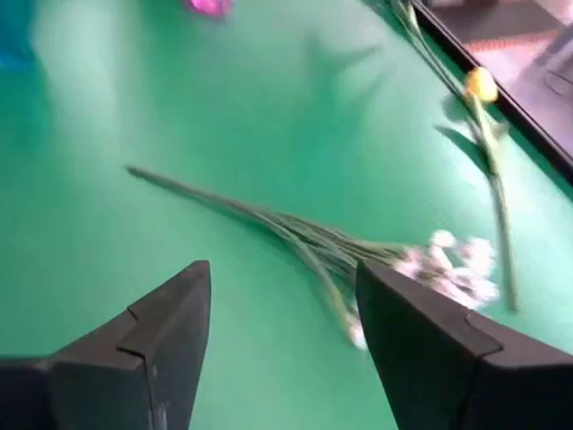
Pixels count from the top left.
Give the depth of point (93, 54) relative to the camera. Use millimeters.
Estimated at 365 millimeters.
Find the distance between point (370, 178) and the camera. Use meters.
About 0.40 meters from the camera.
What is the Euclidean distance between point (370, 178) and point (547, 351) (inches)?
That's roughly 14 inches.
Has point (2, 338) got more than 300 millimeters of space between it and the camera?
no
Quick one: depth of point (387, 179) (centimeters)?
The depth is 41 centimeters.
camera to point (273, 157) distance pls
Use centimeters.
The camera is 37 centimeters from point (273, 157).
